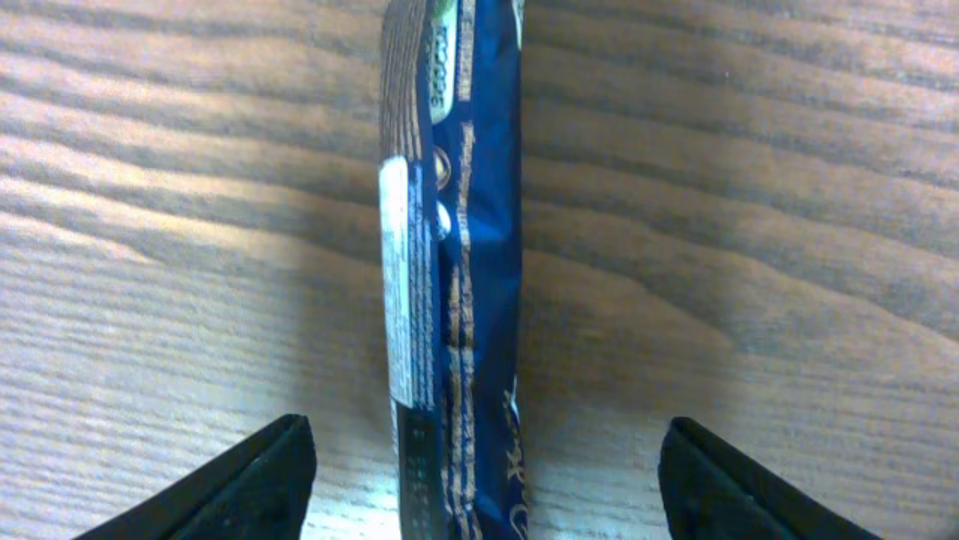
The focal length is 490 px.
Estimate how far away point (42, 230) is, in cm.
11.6
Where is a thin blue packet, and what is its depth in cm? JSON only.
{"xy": [451, 44], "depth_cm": 7.9}
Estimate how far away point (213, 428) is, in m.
0.12
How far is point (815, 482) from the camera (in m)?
0.11
